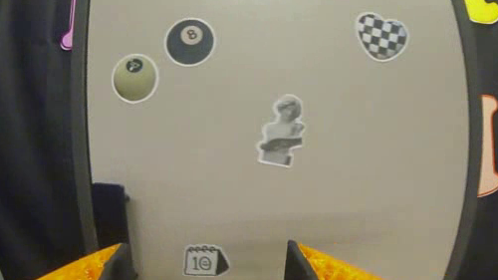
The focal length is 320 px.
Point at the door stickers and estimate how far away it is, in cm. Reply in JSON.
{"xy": [189, 42], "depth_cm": 27.6}
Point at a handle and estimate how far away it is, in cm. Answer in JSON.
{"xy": [112, 213], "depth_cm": 25.9}
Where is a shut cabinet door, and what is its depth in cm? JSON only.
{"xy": [266, 148], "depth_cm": 26.1}
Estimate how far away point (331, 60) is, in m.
0.250
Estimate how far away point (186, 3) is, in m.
0.277
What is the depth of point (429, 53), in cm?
23.0
